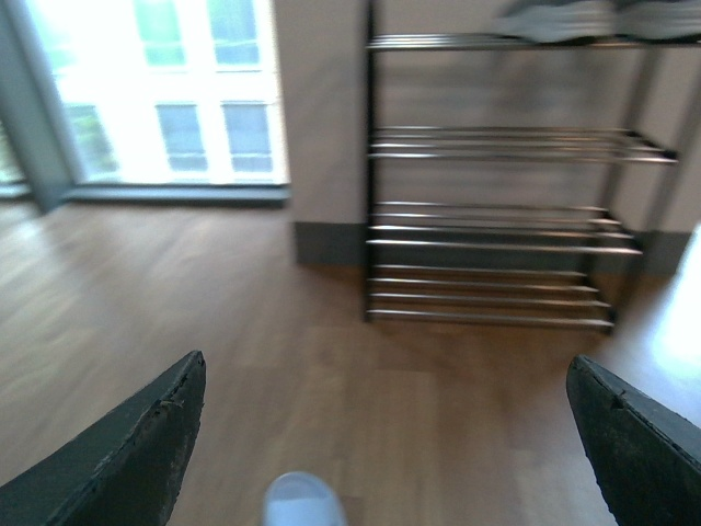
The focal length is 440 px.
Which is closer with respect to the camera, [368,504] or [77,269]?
[368,504]

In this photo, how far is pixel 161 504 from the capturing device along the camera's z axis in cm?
8.0

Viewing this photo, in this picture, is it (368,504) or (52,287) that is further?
(52,287)

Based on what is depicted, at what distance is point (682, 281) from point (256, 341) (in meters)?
0.995

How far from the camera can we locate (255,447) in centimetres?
67.0

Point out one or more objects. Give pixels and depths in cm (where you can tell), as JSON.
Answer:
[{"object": "floor slide", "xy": [302, 502], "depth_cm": 59.6}, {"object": "rack", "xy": [494, 220]}, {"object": "bright window", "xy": [165, 88]}]

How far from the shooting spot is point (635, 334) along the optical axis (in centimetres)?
86.0

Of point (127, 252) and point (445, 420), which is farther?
point (127, 252)

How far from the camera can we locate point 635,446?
0.253 feet

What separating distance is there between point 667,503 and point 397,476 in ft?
2.027

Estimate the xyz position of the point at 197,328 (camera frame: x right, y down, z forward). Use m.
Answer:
(-0.318, 0.125, 0.905)

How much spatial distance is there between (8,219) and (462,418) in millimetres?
1533

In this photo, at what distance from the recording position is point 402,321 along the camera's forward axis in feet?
2.991

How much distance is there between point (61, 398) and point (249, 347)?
335 mm

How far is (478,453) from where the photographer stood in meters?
0.657

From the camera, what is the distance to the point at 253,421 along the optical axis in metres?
0.709

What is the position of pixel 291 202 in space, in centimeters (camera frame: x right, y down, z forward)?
(-14.4, -16.1, 106.7)

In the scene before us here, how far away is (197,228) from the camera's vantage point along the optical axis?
4.305 feet
